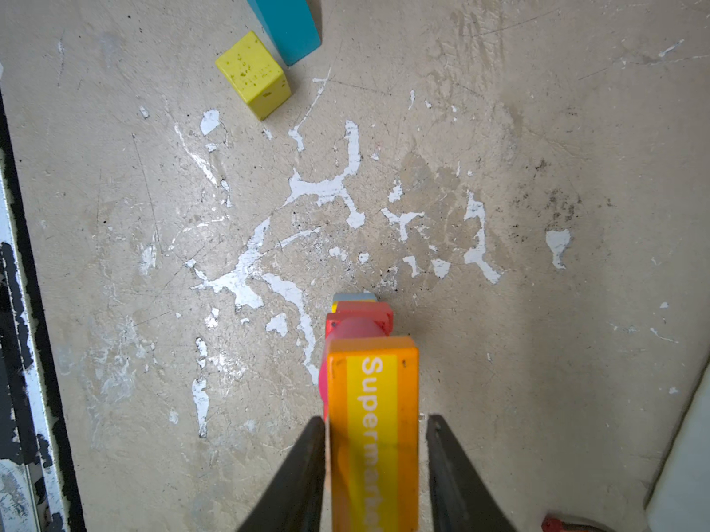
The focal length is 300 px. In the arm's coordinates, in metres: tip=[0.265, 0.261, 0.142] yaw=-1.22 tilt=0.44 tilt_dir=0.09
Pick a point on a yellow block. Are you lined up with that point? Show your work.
Yellow block: at (249, 67)
Where the gripper would land: (371, 434)
Offset right in the image ~ -0.062 m
Offset up in the image ~ 0.159 m
Image right, in the arm's axes = (cos(yaw), sin(yaw)) = (cos(-1.22), sin(-1.22)) = (0.344, -0.939)
Image up, in the arm's axes = (-sin(yaw), cos(yaw)) = (0.939, 0.344)
Move = offset right * image right + offset up * image up = -0.062 * (0.344, -0.939) + 0.159 * (0.939, 0.344) = (0.128, 0.113) m
Target = tip + move = (0.265, 0.261) + (0.128, 0.113) = (0.393, 0.374) m
Length of the move = sqrt(0.128**2 + 0.113**2) = 0.171 m
Lined up (within 0.02 m)? 0.171 >= 0.02, so no
